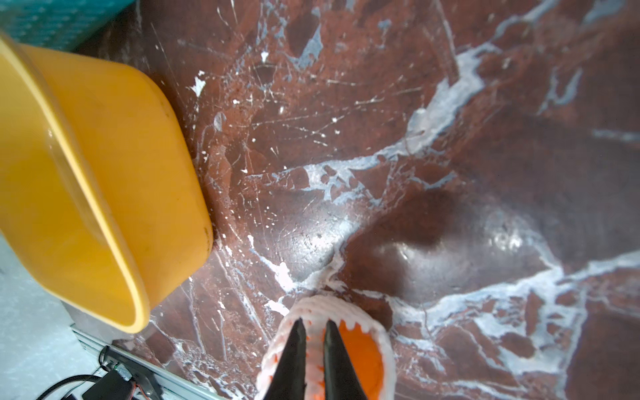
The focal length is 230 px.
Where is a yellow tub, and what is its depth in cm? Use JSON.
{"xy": [105, 225], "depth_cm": 10.4}
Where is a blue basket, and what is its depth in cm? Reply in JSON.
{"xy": [54, 24], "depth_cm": 12.9}
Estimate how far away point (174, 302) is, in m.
0.259
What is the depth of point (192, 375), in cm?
31.3
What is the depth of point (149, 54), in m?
0.146
